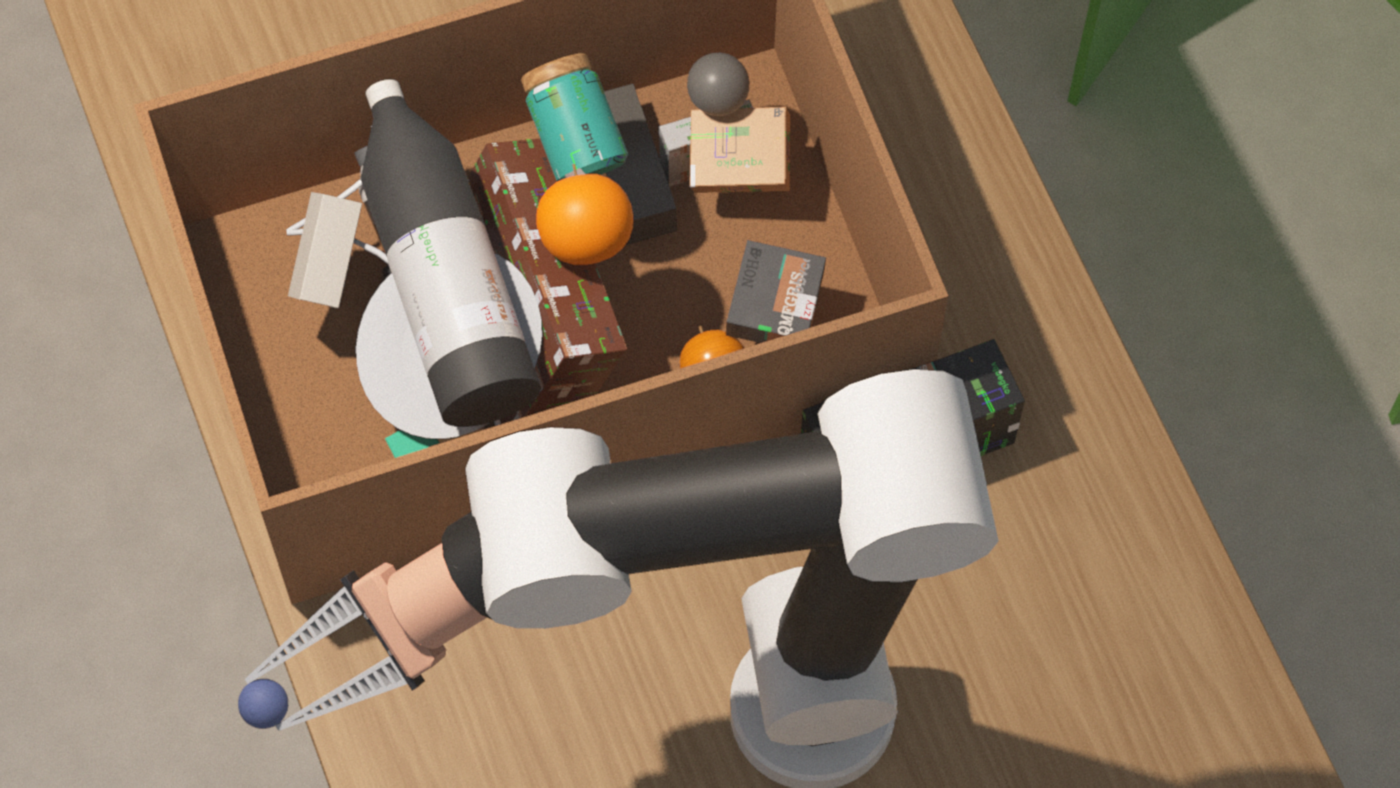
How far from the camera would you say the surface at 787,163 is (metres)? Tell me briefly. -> The surface at 787,163 is at a depth of 2.85 metres.
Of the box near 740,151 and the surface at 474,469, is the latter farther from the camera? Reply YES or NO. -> NO
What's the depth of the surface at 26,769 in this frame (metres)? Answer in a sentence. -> The photo places the surface at 26,769 at a depth of 3.64 metres.
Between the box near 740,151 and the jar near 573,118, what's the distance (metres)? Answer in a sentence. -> A string stretched from the box near 740,151 to the jar near 573,118 would measure 0.19 metres.
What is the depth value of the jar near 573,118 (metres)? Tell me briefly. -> The jar near 573,118 sits 2.72 metres from the camera.
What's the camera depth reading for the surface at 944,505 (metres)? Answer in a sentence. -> The surface at 944,505 lies at roughly 2.19 metres from the camera.
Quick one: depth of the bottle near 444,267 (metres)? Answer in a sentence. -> The distance between the lens and the bottle near 444,267 is 2.64 metres.
